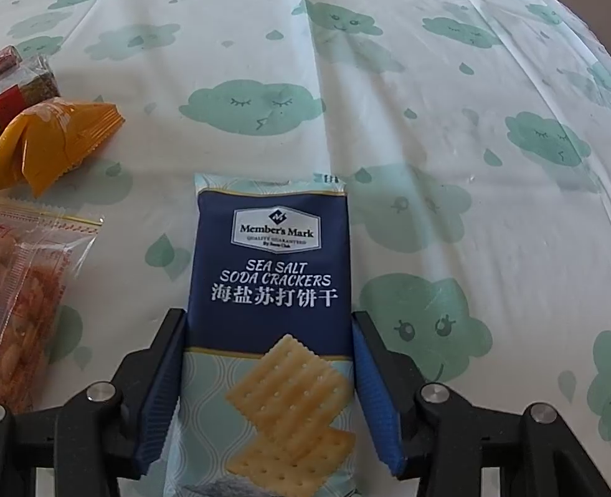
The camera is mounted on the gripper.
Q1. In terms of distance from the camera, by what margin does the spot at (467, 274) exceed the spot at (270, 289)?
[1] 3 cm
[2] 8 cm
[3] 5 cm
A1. 1

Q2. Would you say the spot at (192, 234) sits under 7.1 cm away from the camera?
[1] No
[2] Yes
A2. 1

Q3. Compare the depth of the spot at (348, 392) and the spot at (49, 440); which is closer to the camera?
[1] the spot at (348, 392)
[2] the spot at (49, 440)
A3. 2

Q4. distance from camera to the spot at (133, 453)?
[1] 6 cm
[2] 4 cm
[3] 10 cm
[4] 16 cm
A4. 1

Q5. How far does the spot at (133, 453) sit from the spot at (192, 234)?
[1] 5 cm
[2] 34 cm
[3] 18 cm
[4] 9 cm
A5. 4

